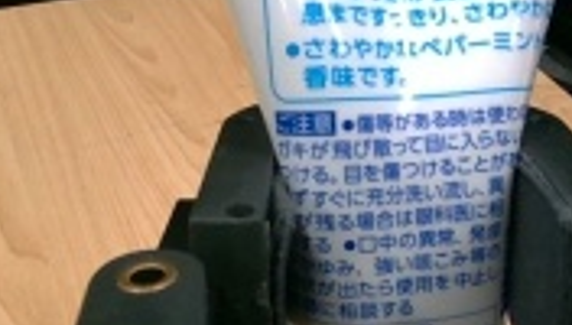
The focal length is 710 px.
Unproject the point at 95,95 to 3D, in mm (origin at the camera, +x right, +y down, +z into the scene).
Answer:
(-110, -40, 418)

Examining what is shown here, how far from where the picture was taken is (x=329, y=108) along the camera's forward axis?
0.268 ft

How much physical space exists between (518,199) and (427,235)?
0.041 feet

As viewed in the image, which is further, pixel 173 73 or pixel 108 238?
pixel 173 73

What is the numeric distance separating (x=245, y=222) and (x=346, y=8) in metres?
0.026

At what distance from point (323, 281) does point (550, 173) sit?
1.19 inches

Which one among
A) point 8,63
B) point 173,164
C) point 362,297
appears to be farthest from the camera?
point 8,63

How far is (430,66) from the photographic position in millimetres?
80

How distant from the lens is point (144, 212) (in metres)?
0.355

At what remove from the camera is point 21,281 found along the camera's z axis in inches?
12.69

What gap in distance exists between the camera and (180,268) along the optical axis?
0.073m

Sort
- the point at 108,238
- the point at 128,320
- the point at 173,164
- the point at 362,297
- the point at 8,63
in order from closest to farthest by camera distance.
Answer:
the point at 128,320
the point at 362,297
the point at 108,238
the point at 173,164
the point at 8,63

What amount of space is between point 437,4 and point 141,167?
314mm

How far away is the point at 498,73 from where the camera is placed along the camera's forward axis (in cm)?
8.2

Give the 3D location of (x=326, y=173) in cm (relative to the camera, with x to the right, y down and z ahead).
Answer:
(0.5, 0.1, 8.4)

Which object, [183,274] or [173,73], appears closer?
[183,274]

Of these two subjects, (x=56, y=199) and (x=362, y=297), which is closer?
(x=362, y=297)

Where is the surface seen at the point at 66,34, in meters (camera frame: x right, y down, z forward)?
(-0.141, -0.084, 0.461)

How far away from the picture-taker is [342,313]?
8.9cm

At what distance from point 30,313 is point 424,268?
26.0cm

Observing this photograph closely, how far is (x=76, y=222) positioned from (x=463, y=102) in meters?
0.294

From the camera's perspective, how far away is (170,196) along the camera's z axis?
0.364 metres

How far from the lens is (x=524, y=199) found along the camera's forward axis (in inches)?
3.32
